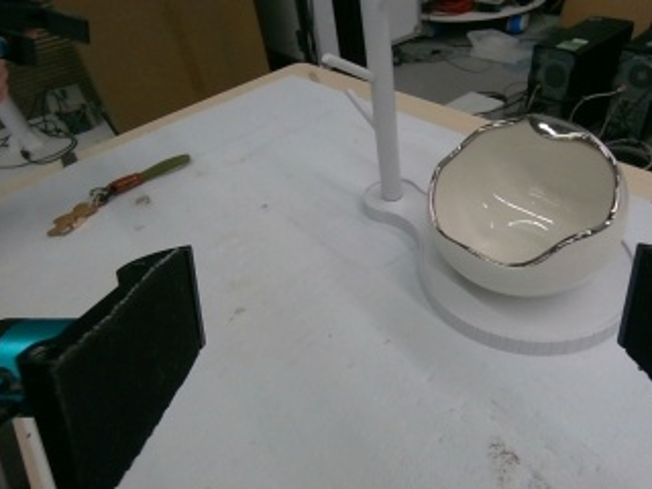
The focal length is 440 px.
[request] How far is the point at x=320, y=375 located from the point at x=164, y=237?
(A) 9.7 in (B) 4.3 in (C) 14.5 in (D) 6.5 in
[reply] (A) 9.7 in
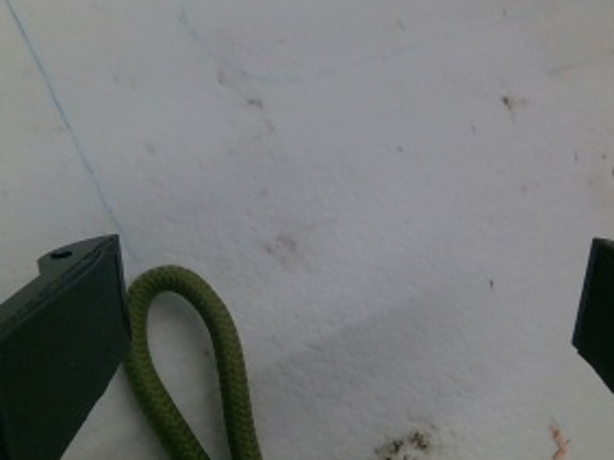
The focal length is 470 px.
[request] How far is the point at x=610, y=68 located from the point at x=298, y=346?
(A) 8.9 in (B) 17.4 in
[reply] (A) 8.9 in
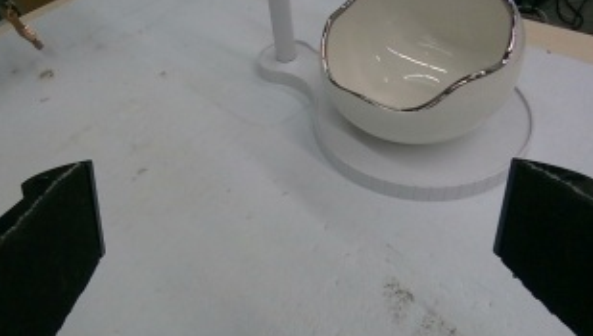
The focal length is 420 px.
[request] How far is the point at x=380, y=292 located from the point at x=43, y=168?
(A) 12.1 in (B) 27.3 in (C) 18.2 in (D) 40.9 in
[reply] (A) 12.1 in
